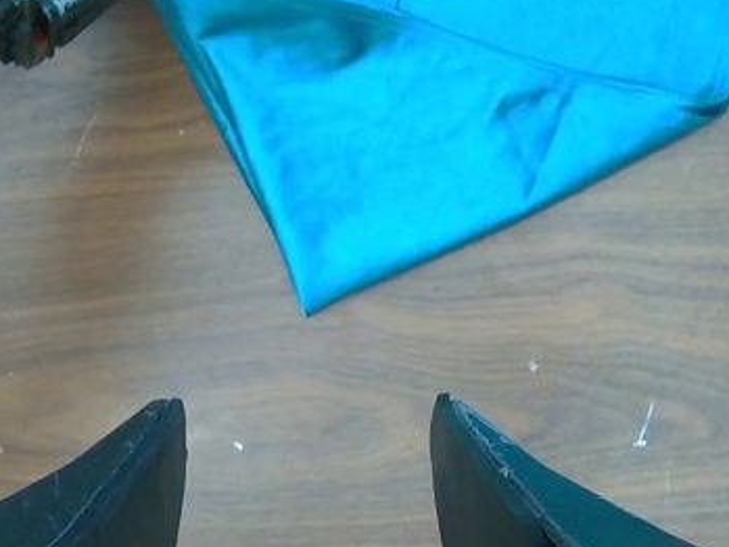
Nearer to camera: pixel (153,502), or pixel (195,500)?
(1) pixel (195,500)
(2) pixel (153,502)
2
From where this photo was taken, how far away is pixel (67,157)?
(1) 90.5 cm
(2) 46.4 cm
2
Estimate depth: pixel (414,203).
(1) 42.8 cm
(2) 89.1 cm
1
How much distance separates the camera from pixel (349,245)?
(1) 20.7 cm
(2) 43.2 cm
2
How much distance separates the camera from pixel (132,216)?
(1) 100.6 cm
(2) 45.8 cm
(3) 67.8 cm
2
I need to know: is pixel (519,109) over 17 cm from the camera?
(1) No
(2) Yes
2
